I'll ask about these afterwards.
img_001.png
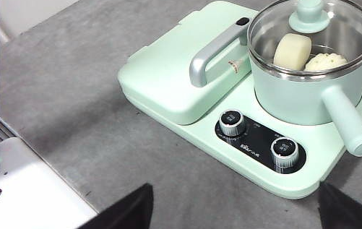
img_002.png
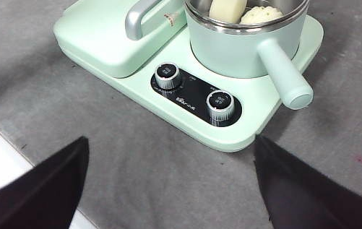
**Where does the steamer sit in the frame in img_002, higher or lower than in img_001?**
higher

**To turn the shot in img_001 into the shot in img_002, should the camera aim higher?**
no

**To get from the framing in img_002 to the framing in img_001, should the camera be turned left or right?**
left

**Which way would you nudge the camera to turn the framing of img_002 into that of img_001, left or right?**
left

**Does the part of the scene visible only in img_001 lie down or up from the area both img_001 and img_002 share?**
up

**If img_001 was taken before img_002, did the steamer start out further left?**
no

